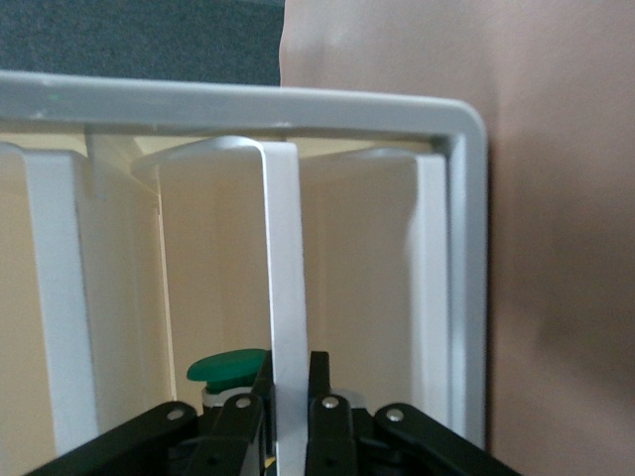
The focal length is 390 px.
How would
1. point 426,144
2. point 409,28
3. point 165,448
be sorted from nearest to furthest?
point 165,448 < point 426,144 < point 409,28

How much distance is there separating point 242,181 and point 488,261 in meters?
0.134

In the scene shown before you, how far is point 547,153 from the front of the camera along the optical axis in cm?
13.2

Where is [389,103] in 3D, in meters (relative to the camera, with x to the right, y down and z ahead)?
(0.025, -0.050, 0.138)

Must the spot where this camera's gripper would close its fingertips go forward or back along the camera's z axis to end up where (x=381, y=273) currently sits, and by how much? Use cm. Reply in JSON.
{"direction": "forward", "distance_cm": 3.1}

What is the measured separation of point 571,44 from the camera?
122 millimetres

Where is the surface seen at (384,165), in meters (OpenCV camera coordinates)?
(0.028, -0.034, 0.172)

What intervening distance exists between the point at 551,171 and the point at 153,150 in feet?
0.477

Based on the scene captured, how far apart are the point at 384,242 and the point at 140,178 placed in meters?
0.130

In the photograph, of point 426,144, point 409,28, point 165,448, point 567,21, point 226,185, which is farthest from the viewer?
point 226,185

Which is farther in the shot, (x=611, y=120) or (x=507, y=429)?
(x=507, y=429)

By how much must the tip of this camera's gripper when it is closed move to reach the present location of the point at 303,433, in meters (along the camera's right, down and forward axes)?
(0.004, 0.005, -0.030)

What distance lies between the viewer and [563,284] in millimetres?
129

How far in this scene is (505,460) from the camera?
156mm

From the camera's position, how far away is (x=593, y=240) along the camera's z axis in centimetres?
11.8

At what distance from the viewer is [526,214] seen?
0.465 feet

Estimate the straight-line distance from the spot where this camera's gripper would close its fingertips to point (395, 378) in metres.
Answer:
0.052

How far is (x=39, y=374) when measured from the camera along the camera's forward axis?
193mm

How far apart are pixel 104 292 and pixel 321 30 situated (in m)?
0.300

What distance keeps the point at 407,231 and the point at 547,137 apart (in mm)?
62

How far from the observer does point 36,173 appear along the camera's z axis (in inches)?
4.44

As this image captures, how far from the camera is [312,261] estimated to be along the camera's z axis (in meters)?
0.296

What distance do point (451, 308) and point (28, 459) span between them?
0.228 m

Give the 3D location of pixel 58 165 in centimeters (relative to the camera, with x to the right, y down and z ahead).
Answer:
(-7.9, -2.3, 11.5)

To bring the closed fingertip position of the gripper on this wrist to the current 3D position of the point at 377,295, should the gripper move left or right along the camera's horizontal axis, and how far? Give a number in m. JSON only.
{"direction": "right", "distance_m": 0.040}

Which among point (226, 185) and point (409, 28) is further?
point (226, 185)

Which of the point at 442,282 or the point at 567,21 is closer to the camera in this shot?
the point at 567,21
